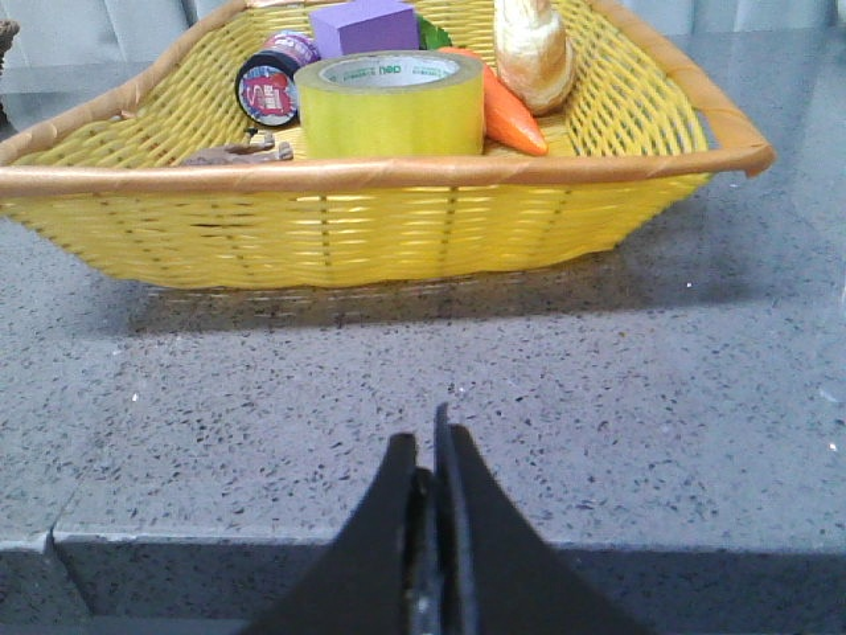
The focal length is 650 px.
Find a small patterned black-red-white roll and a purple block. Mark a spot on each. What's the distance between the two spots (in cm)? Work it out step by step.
Small patterned black-red-white roll: at (270, 85), depth ≈ 44.0 cm
Purple block: at (362, 27), depth ≈ 45.6 cm
Difference across the image ≈ 7.6 cm
Depth difference = 45.6 − 44.0 = 1.6 cm
Total distance = √(difference across the image² + depth difference²) = √(7.6² + 1.6²) = 7.8 cm
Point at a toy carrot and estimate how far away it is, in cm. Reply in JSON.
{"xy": [510, 113], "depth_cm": 39.4}
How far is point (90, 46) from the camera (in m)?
0.723
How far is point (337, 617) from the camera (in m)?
0.064
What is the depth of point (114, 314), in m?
0.282
